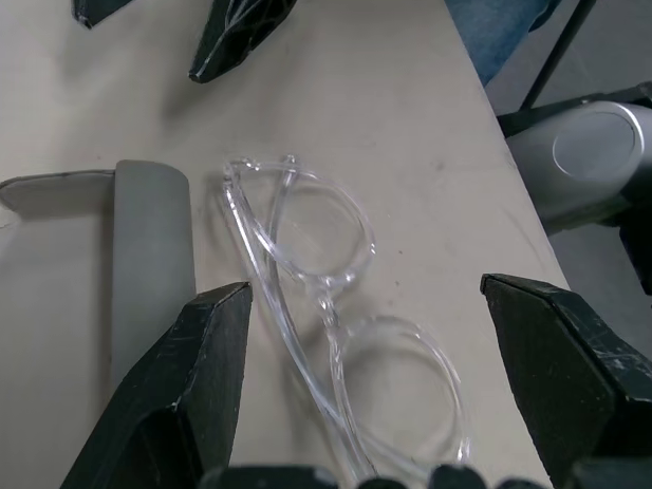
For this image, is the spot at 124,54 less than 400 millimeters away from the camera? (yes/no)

Yes

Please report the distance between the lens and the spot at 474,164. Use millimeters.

164 millimeters

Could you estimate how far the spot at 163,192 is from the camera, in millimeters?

132 millimeters

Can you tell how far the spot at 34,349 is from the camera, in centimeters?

12.8 centimeters

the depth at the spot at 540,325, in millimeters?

78 millimeters

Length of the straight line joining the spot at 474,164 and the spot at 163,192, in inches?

4.6 inches

